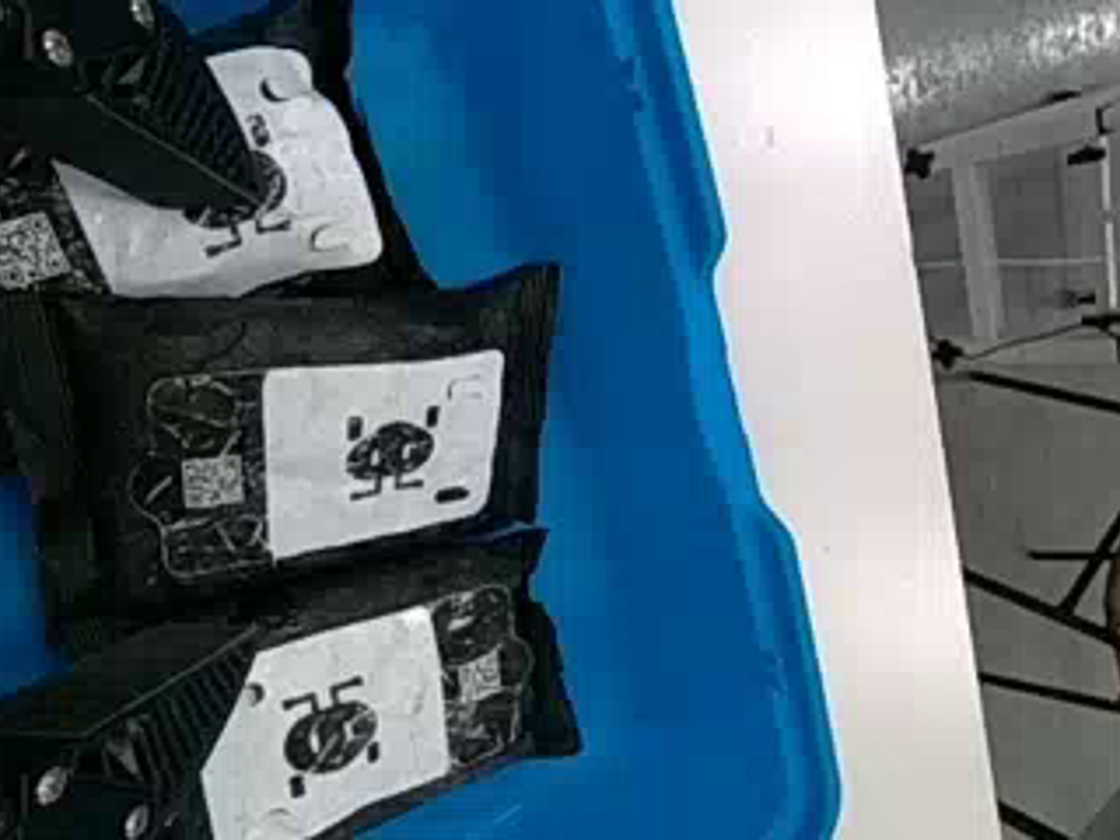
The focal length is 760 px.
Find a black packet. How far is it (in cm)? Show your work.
Position in the image: (264, 439)
Endpoints: (23, 460), (541, 431)
Size in the image = sqrt((541 - 23)^2 + (460 - 431)^2) = 519 px
Actual size: about 13.1 cm
Distance from the camera = focal length * actual size / size in the image = 760 * 13.1 / 519 = 19.2 cm
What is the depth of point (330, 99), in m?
0.19
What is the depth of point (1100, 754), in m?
2.22
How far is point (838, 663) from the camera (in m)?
0.37
